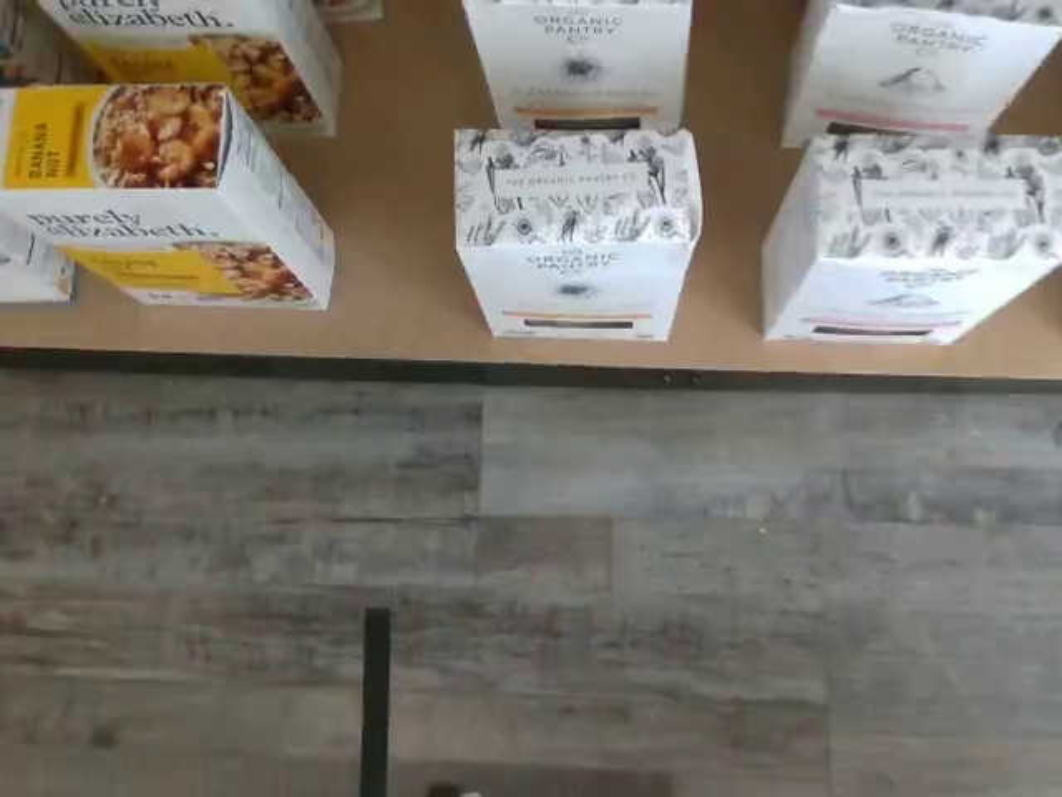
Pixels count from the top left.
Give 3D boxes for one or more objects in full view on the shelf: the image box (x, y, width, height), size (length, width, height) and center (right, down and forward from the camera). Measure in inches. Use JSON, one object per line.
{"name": "white patterned box", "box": [455, 130, 247, 210], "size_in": [4.8, 2.5, 7.5], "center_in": [1.2, -3.3, 23.3]}

